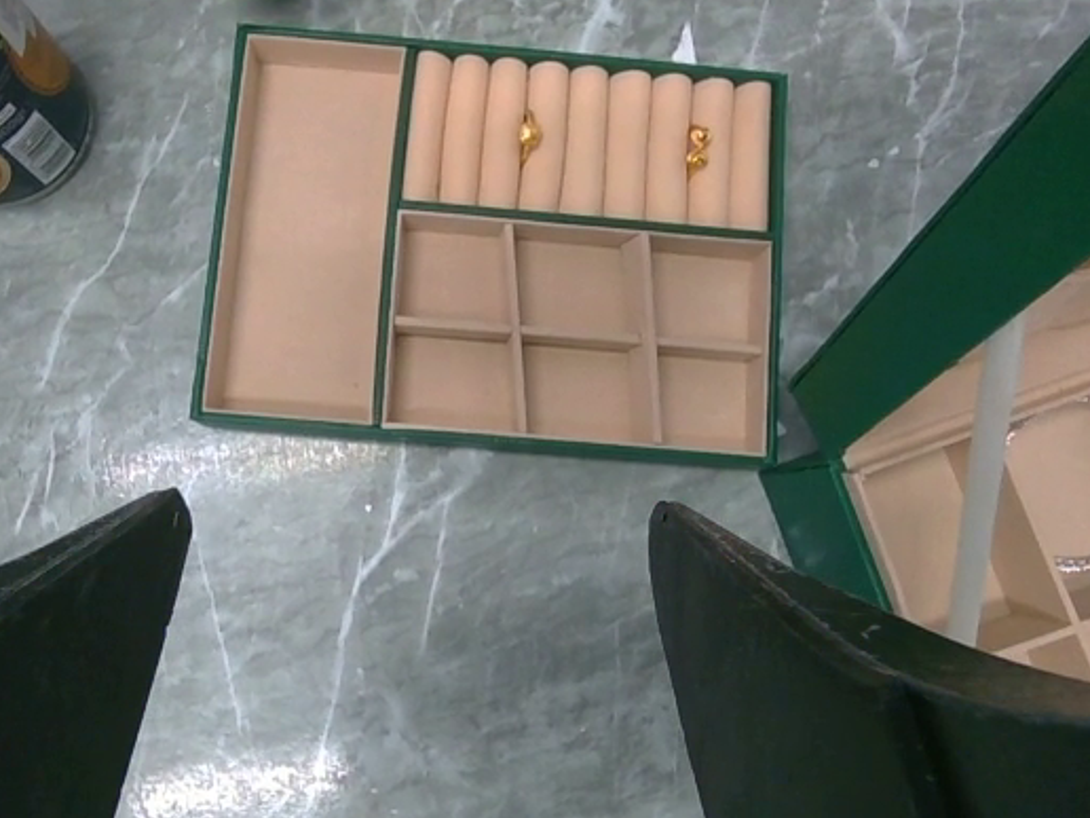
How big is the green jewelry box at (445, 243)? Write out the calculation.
Real span ≈ 22.0 cm
Opposite edges: (216, 224), (778, 272)
Apparent span = √((778 − 216)² + (272 − 224)²) = 564 px
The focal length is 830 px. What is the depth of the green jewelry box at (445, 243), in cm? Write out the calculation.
Depth = focal length × real span ÷ apparent span = 830 × 22.0 ÷ 564 = 32.4 cm
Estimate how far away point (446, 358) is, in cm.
32.5
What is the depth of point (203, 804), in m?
0.306
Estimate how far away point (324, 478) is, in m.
0.321
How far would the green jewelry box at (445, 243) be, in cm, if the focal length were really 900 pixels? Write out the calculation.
Depth = focal length × real span ÷ apparent span = 900 × 22.0 ÷ 564 = 35.1 cm
